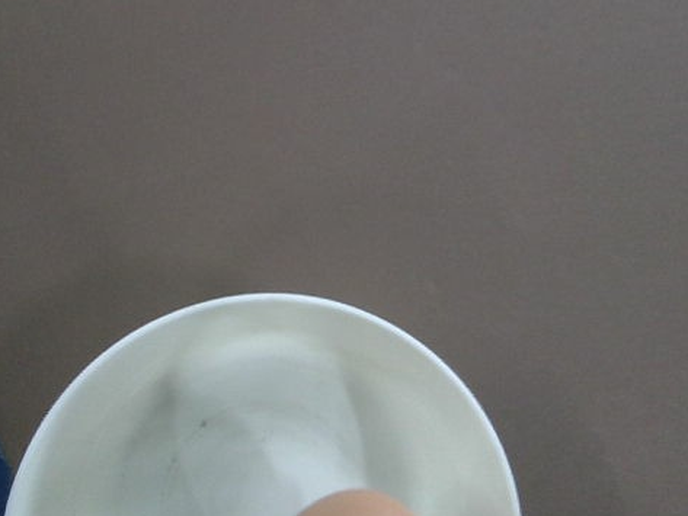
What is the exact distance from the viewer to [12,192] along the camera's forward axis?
0.198 m

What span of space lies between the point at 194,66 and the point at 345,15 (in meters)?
0.051

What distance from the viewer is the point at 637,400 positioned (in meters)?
0.219

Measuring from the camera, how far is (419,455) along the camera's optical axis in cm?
19.3

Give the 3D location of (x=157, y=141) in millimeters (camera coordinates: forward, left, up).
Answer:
(205, 57, 36)

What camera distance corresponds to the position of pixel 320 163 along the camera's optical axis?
0.694 ft

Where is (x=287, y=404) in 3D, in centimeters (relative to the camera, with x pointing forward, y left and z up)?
(19.7, 1.7, -4.3)

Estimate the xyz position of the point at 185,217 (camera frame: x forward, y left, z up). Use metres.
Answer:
(0.204, 0.049, 0.012)

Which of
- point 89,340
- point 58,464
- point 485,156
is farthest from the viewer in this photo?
point 485,156

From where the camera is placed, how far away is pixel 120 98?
0.205 metres

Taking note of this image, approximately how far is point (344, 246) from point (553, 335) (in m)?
0.071

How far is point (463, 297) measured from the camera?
0.703ft

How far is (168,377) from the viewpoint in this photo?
185mm

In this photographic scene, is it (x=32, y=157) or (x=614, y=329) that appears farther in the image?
(x=614, y=329)

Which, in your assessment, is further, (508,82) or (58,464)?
(508,82)

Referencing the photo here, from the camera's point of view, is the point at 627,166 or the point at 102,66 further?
the point at 627,166

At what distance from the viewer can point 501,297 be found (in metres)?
0.216

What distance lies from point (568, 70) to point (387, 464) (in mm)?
138

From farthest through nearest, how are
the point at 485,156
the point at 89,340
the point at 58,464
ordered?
the point at 485,156 → the point at 89,340 → the point at 58,464

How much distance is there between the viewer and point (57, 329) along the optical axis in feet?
0.644

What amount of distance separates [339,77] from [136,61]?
0.209 feet

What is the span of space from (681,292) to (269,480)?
143mm

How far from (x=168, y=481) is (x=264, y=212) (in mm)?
84
